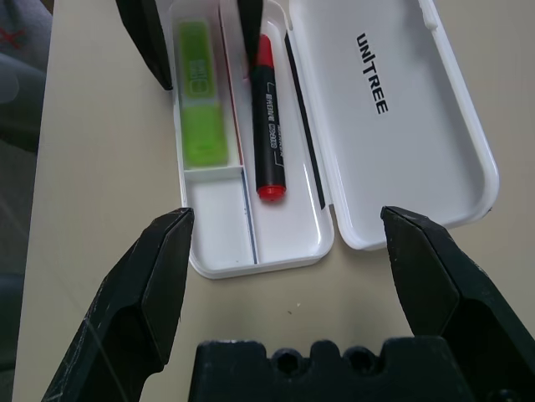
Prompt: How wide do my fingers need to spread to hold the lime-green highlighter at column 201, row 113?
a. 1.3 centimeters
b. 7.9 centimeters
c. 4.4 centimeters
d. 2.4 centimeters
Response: d

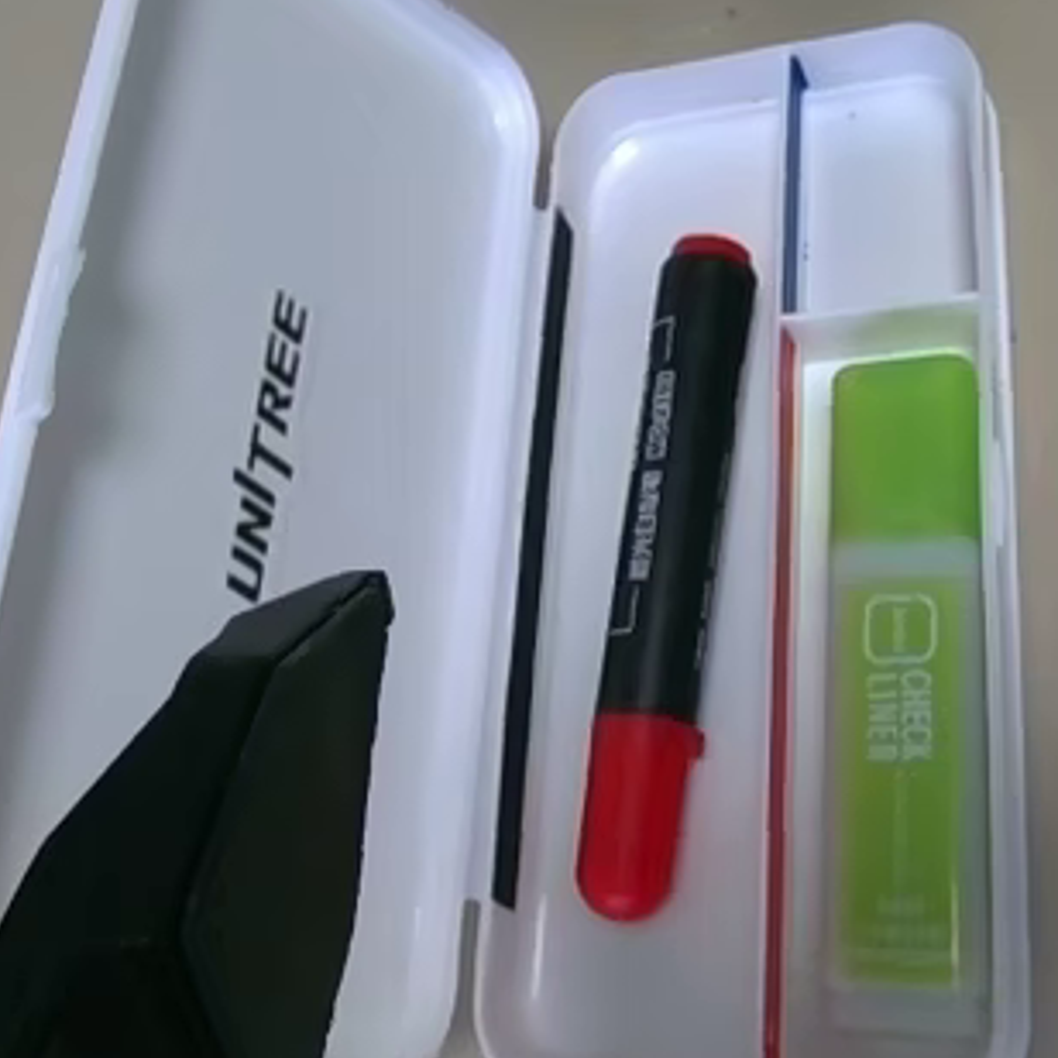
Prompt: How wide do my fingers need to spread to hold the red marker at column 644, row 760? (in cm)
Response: 1.6 centimeters

